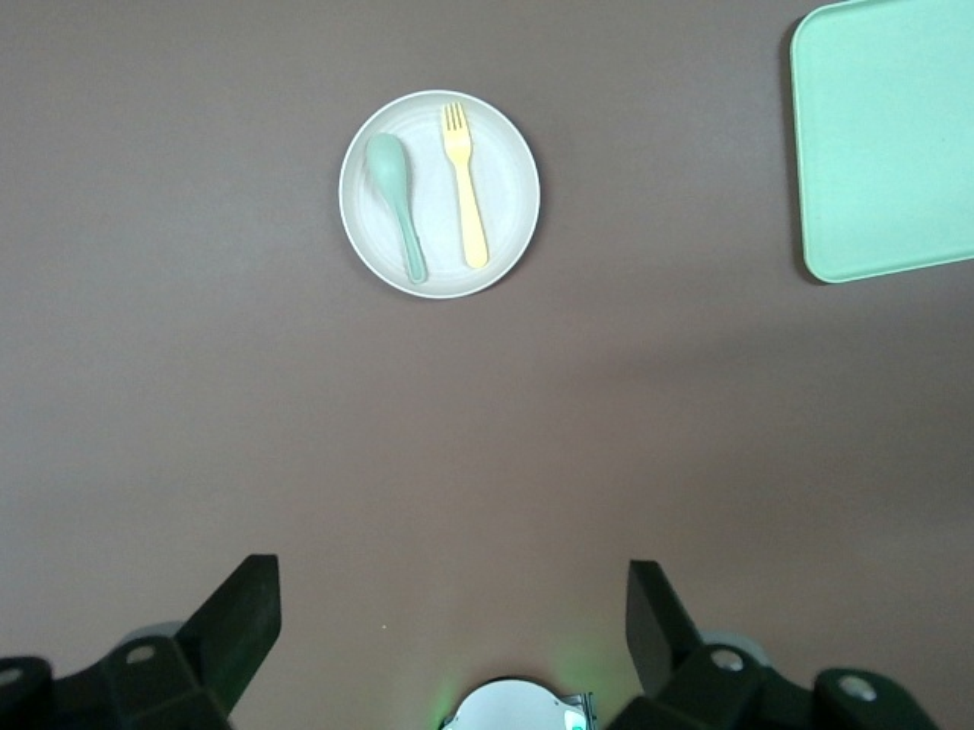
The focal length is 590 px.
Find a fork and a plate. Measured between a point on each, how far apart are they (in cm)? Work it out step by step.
Fork: pixel (458, 145), depth ≈ 58.2 cm
Plate: pixel (502, 163), depth ≈ 59.3 cm
Offset across the image ≈ 4.6 cm
Depth offset = 59.3 - 58.2 = 1.1 cm
Total distance = √(offset across the image² + depth offset²) = √(4.6² + 1.1²) = 4.7 cm
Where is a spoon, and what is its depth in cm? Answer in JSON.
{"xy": [384, 151], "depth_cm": 57.5}
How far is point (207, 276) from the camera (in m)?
0.61
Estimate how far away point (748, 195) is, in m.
0.60
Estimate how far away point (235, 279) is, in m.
0.62
